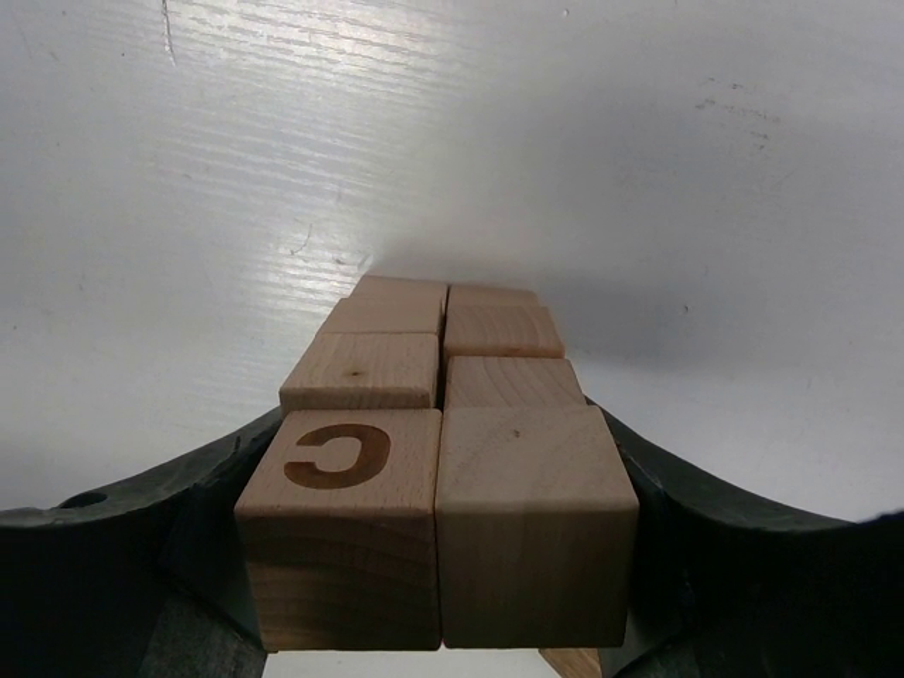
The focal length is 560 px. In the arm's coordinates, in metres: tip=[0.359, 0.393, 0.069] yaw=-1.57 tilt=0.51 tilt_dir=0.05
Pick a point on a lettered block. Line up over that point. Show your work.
Lettered block: at (346, 370)
Where the gripper would land: (443, 404)
Error right in the picture ≈ -0.017 m
Error up in the picture ≈ 0.023 m
Picture right, in the arm's axes = (cos(yaw), sin(yaw)) = (cos(-1.57), sin(-1.57)) = (0.001, -1.000)
Picture up, in the arm's axes = (-sin(yaw), cos(yaw)) = (1.000, 0.001)
Move = error right × picture right + error up × picture up = -0.017 × (0.001, -1.000) + 0.023 × (1.000, 0.001) = (0.023, 0.017) m
New position = tip + move = (0.359, 0.393) + (0.023, 0.017) = (0.382, 0.410) m
Distance to move = √(0.023² + 0.017²) = 0.029 m
Lined up already (within 0.02 m)? 0.029 ≥ 0.02, so no
